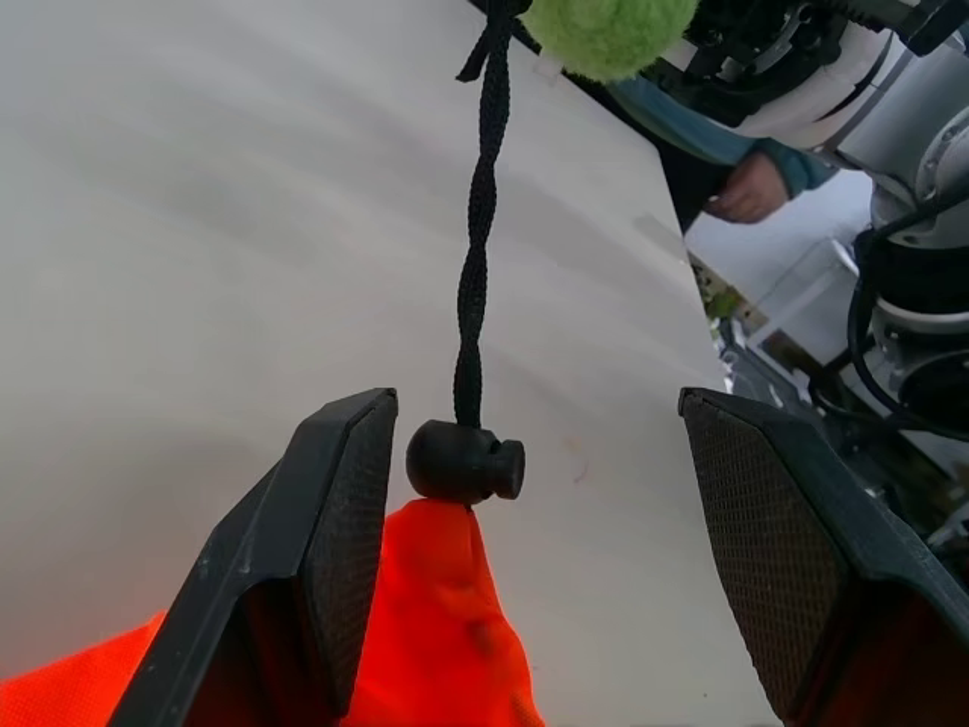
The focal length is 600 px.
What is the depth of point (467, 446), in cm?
10.2
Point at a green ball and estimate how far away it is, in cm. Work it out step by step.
Location: (603, 38)
Endpoints: (536, 40), (677, 40)
Size in pixels = 677 - 536 = 141 px
Physical size ≈ 3.1 cm
Distance = focal length · physical size / size in pixels = 600 · 3.1 / 141 = 13.2 cm
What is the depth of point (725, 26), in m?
0.189
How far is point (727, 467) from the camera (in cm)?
8.7
